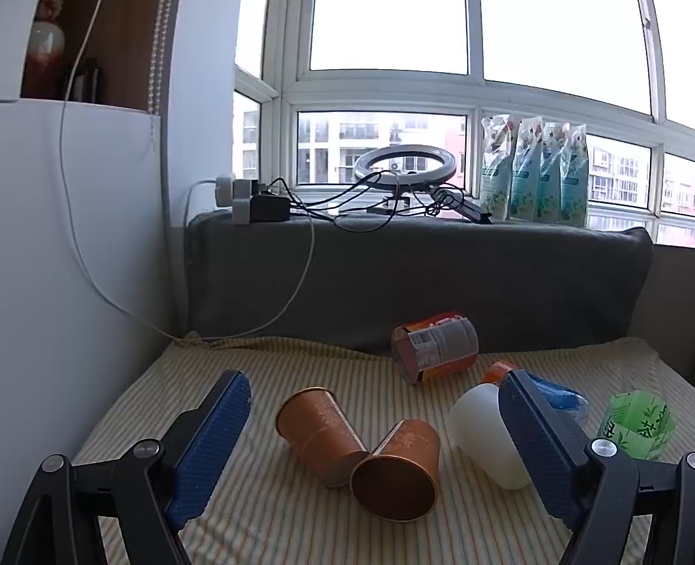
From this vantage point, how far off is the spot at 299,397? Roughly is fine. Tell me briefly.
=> The distance between the lens and the spot at 299,397 is 34 centimetres.
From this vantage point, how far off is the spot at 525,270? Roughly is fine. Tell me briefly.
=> The distance between the lens and the spot at 525,270 is 55 centimetres.
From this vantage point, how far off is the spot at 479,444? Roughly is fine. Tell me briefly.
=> The distance between the lens and the spot at 479,444 is 30 centimetres.
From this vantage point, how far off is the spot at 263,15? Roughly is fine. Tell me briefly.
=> The distance between the lens and the spot at 263,15 is 106 centimetres.
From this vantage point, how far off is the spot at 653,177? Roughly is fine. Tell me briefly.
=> The distance between the lens and the spot at 653,177 is 115 centimetres.
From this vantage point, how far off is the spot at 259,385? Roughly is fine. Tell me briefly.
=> The distance between the lens and the spot at 259,385 is 47 centimetres.
